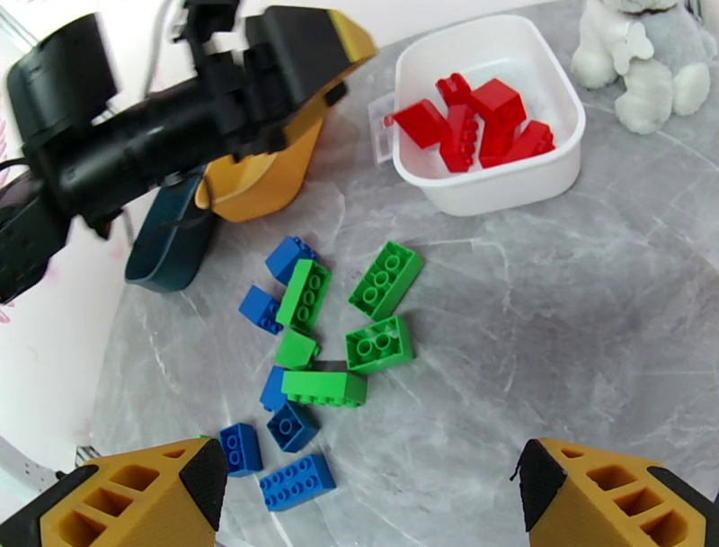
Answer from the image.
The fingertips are 17.3 centimeters off the table.
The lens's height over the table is 26.3 centimeters.
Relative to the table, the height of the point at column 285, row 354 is 2.6 centimeters.
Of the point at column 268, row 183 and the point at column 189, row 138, the point at column 268, row 183 is lower.
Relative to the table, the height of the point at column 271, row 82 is 20.3 centimeters.
